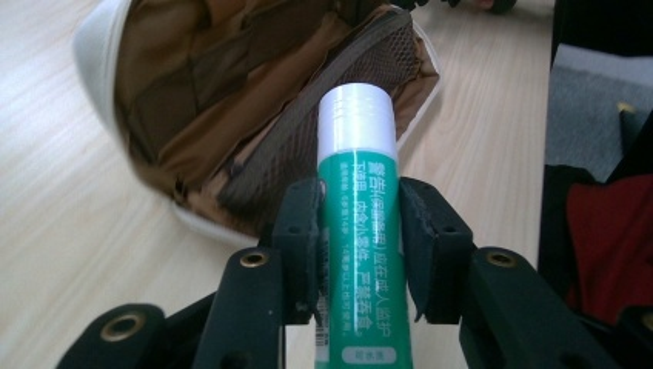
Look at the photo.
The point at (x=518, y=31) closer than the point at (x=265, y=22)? no
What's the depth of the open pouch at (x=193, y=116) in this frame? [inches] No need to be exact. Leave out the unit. 8
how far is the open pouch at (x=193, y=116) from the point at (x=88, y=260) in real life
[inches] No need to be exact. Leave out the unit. 4
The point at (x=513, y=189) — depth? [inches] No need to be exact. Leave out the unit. 9
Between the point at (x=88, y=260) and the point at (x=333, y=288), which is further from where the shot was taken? point at (x=88, y=260)
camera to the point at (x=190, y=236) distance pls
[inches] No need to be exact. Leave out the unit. 8
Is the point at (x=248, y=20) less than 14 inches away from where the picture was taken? yes
